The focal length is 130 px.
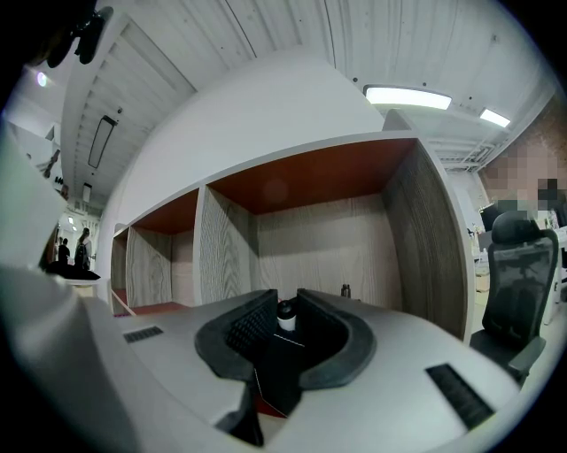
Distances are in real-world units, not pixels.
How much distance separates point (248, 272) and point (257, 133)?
35.5 centimetres

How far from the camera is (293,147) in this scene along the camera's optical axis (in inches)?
4.69

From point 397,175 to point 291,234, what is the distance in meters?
0.191

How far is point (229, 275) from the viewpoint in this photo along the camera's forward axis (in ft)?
0.534

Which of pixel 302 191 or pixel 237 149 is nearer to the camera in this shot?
pixel 302 191

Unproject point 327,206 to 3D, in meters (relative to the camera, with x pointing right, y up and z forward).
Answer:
(0.069, 0.033, 0.232)

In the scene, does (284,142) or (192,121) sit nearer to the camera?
(284,142)

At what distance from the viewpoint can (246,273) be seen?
0.656 ft

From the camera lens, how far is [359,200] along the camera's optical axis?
0.218 metres

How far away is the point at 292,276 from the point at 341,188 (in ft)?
0.538

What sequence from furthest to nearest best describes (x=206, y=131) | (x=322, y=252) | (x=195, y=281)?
(x=206, y=131), (x=322, y=252), (x=195, y=281)

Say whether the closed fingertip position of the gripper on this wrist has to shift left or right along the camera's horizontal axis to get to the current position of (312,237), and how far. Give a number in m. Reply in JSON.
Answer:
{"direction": "right", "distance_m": 0.048}

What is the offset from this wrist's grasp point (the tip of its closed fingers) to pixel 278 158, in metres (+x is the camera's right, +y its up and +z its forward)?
(-0.003, 0.117, 0.015)

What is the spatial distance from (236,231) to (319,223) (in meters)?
0.137

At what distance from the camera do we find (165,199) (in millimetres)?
169

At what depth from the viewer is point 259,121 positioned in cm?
33.7

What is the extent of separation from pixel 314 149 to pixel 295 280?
0.196m

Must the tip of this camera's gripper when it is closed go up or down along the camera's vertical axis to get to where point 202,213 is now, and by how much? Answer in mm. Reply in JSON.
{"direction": "up", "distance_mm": 66}

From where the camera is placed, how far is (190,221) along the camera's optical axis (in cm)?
25.6

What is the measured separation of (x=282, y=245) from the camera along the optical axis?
0.239 metres

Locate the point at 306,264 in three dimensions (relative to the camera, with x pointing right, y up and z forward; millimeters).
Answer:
(31, -66, 220)

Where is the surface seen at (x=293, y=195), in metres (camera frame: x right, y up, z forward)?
(0.008, 0.045, 0.203)

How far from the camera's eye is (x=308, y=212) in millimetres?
239

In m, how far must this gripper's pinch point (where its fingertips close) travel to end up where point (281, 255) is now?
0.129

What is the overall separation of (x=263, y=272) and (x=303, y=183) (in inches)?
6.71

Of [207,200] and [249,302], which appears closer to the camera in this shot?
[249,302]

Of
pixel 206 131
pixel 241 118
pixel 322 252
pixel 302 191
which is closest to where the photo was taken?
pixel 302 191
